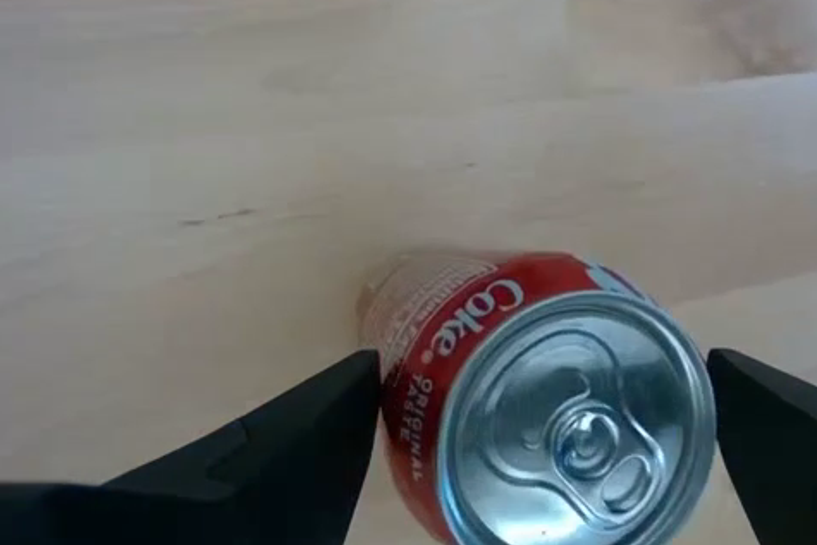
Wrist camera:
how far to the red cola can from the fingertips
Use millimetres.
17 mm
